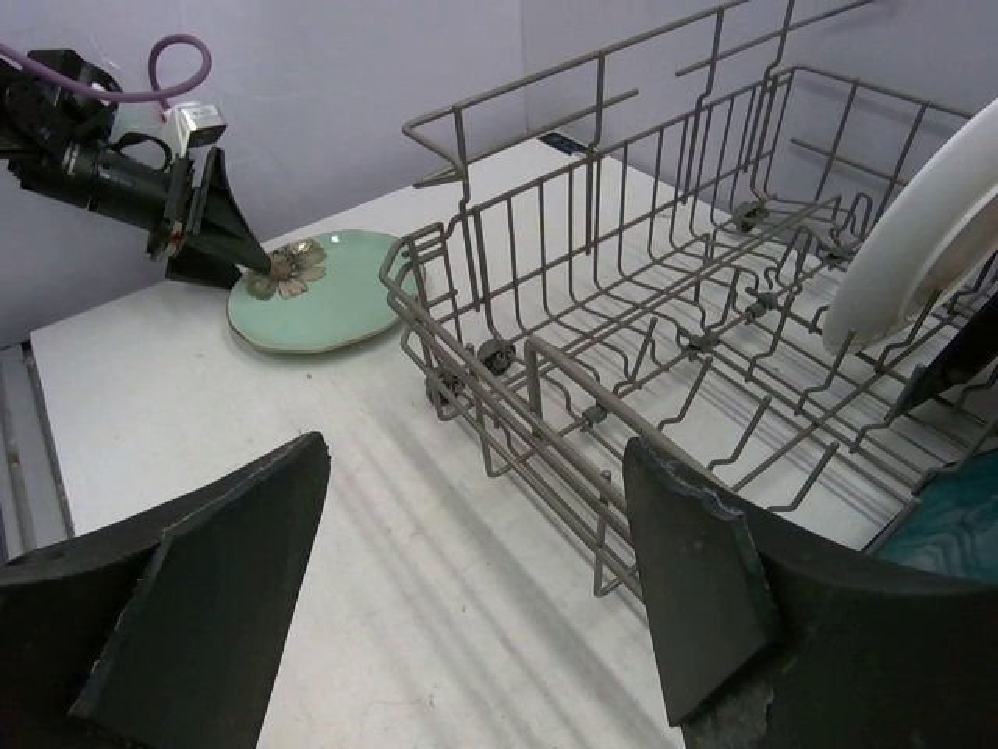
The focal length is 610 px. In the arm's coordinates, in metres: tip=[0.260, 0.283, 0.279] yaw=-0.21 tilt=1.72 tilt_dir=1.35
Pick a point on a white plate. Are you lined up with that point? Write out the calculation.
White plate: pixel (937, 233)
Where the gripper would land if lowered vertically: below the image
Gap right in the image ≈ 0.253 m
Gap up in the image ≈ 0.219 m
Image right, in the arm's axes = (cos(yaw), sin(yaw)) = (cos(-0.21), sin(-0.21)) = (0.978, -0.208)
Image up, in the arm's axes = (-sin(yaw), cos(yaw)) = (0.208, 0.978)
Move = gap right · image right + gap up · image up = 0.253 · (0.978, -0.208) + 0.219 · (0.208, 0.978) = (0.293, 0.162) m
New position = tip + move = (0.260, 0.283) + (0.293, 0.162) = (0.553, 0.445) m
Distance to move = √(0.293² + 0.162²) = 0.335 m
Lined up (within 0.02 m)? 0.335 ≥ 0.02, so no
